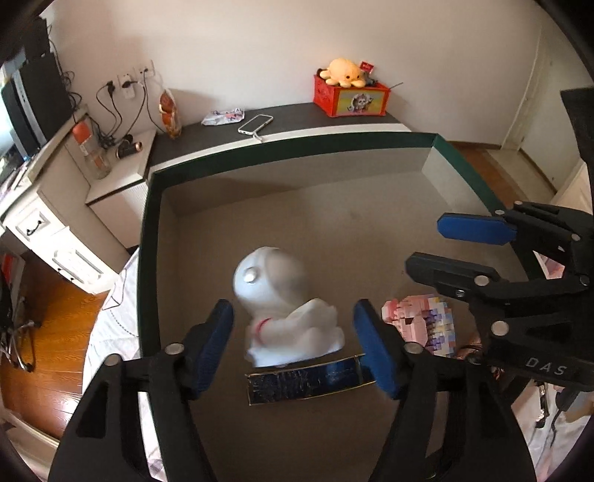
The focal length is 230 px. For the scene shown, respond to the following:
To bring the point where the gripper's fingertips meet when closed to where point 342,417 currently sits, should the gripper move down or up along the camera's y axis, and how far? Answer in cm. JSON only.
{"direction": "down", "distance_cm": 6.9}

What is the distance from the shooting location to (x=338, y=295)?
151mm

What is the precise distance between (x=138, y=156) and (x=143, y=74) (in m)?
0.377

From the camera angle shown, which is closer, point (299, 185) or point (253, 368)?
point (253, 368)

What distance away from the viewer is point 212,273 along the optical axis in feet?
0.517

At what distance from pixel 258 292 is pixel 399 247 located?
126mm

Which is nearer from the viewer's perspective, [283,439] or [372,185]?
[283,439]

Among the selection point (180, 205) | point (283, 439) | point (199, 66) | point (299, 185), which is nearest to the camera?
point (283, 439)

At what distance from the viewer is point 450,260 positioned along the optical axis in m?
0.095

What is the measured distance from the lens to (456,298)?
87mm

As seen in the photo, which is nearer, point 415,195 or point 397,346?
point 397,346

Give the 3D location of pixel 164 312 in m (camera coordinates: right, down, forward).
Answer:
(-0.073, 0.039, 0.113)

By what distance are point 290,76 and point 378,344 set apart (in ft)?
3.733

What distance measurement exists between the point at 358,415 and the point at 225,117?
1.060 metres

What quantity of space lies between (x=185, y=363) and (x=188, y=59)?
41.61 inches

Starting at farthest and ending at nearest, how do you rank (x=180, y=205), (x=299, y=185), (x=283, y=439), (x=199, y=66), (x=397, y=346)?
(x=199, y=66), (x=299, y=185), (x=180, y=205), (x=283, y=439), (x=397, y=346)

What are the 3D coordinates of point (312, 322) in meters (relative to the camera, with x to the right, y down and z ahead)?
(0.010, 0.035, 0.098)

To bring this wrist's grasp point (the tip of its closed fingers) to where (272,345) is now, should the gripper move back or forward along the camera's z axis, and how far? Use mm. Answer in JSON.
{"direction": "back", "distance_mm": 37}

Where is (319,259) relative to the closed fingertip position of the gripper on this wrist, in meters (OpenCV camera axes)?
(0.021, -0.023, 0.036)

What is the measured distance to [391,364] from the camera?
0.211 feet

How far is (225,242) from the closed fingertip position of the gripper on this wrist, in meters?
0.075

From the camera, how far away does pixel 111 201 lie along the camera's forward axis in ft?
2.172

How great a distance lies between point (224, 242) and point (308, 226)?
0.068 meters

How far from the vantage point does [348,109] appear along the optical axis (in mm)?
889

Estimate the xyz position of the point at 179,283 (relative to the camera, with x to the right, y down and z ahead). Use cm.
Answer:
(-7.9, 2.8, 14.5)

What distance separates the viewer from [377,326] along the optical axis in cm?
8.5

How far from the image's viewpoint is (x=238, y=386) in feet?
0.381
